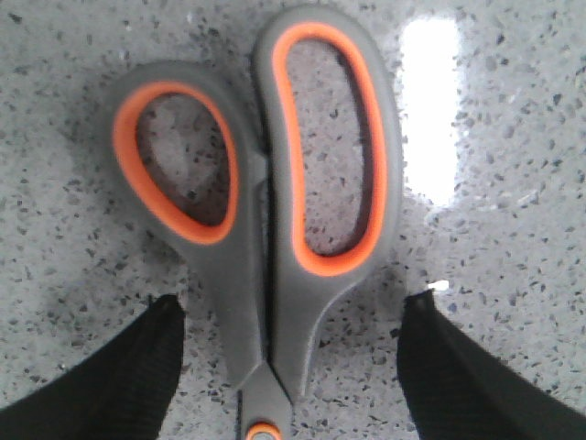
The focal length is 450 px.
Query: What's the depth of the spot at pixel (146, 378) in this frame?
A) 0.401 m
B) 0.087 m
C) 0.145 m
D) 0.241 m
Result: B)
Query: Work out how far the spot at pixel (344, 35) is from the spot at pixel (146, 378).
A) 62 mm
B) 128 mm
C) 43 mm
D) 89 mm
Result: D)
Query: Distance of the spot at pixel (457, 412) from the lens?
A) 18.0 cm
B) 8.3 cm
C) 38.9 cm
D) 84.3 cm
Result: B)
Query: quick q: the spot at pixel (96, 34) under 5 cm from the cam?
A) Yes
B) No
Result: B)
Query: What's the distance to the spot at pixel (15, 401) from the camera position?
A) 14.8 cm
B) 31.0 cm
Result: A)
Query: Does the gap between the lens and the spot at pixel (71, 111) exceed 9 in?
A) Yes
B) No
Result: B)
